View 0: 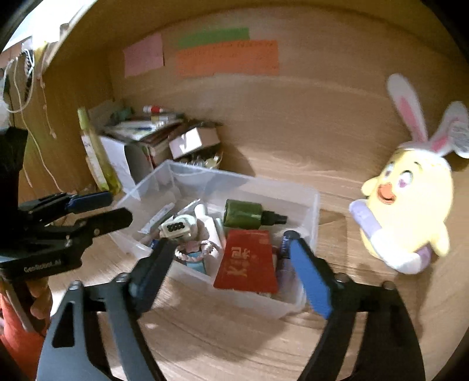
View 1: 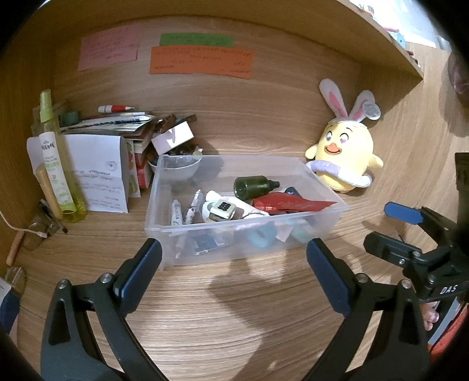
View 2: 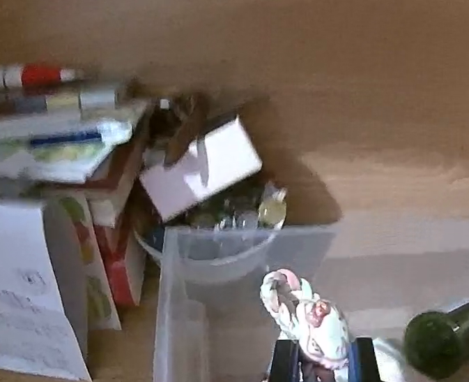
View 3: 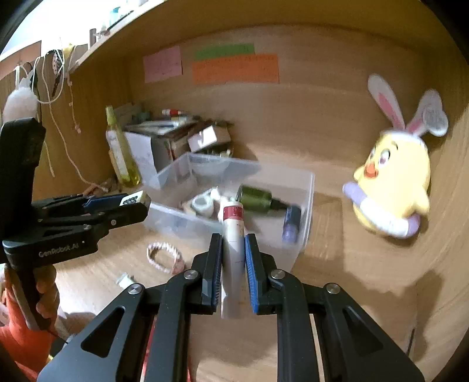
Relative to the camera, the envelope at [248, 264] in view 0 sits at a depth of 17.4 cm.
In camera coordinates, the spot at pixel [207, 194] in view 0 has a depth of 31.5 cm.
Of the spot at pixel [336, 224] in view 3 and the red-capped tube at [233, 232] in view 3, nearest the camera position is the red-capped tube at [233, 232] in view 3.
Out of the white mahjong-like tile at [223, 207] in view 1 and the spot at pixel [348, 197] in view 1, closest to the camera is the white mahjong-like tile at [223, 207] in view 1.
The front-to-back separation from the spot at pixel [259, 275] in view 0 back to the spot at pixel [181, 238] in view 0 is 8.5 cm.
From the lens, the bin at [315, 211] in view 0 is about 20.0 cm away.
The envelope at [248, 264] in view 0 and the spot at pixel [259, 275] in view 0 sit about 2.2 cm from each other.
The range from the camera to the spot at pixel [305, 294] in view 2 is 13.8 cm.
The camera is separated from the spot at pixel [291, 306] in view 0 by 12.1 cm.
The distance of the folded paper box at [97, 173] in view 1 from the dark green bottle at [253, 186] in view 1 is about 25.7 cm.
